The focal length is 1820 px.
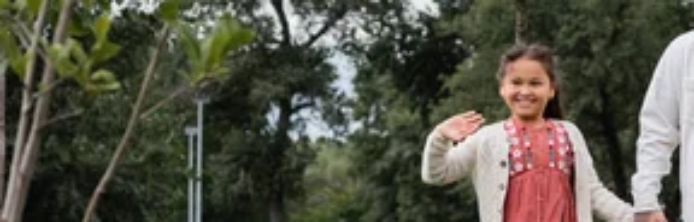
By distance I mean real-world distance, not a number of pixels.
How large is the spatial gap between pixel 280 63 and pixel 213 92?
7.34ft

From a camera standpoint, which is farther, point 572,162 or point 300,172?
point 300,172

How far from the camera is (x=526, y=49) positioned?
6.19m

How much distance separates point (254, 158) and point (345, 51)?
150 inches

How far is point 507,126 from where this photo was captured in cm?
615

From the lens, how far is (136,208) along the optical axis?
113ft

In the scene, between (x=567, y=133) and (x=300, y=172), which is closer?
(x=567, y=133)

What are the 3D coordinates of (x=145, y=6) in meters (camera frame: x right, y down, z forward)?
(-3.65, -1.91, 33.67)

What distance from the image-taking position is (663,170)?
5.47 m

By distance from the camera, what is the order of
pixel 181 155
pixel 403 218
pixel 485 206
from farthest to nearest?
pixel 403 218 → pixel 181 155 → pixel 485 206

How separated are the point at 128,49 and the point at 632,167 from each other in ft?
52.6

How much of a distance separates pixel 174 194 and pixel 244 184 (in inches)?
557

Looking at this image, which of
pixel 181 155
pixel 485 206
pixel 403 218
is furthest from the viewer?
pixel 403 218

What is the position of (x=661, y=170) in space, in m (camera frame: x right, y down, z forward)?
(0.95, 0.18, 5.45)

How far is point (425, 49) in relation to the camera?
4794 cm

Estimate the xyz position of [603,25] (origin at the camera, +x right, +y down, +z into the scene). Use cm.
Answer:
(549, -184, 3883)

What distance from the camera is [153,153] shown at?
34.2 meters

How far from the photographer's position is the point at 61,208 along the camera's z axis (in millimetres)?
34337

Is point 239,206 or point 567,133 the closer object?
point 567,133

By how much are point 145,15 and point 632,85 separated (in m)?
13.0

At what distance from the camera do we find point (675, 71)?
214 inches

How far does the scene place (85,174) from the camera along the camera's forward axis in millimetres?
34633

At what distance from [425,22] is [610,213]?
42.2 m
